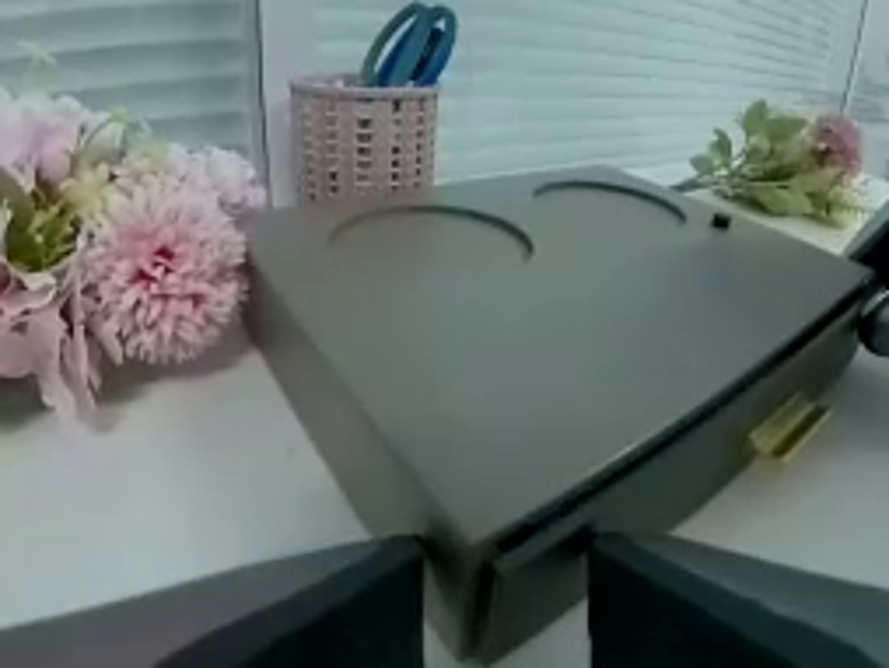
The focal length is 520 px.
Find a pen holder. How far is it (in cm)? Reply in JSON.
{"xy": [362, 141], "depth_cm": 26.4}
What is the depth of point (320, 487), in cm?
15.3
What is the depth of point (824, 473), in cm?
17.8
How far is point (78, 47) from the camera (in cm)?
23.5
